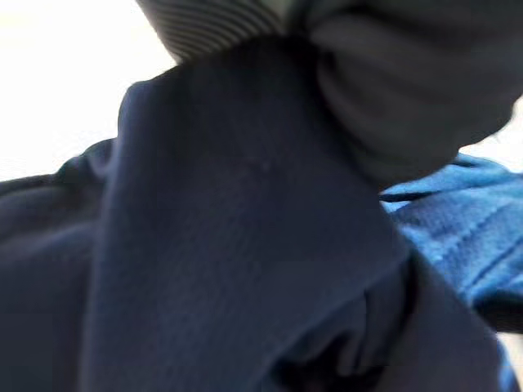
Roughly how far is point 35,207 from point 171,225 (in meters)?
0.050

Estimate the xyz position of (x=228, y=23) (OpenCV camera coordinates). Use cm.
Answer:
(-1.1, -5.2, 7.2)

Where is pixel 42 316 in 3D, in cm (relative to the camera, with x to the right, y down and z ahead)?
(-5.6, 2.7, 6.4)

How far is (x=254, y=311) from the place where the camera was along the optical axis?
6.0 centimetres

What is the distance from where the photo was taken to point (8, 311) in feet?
0.212

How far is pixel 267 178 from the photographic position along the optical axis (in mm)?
70

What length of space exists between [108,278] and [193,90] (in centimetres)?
5.7

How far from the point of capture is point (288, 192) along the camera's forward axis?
0.229 ft

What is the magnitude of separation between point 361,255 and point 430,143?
1.42 inches

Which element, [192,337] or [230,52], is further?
[230,52]

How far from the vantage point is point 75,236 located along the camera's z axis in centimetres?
7.2

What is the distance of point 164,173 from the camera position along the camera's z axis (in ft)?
0.231

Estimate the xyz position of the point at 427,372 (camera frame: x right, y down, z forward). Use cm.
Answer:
(4.1, 4.1, 6.5)

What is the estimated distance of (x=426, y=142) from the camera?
0.229ft

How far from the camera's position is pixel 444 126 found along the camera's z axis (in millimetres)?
67

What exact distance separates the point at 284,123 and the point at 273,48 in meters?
0.023

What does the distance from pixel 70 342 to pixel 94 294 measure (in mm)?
14

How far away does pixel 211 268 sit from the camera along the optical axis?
0.063 m
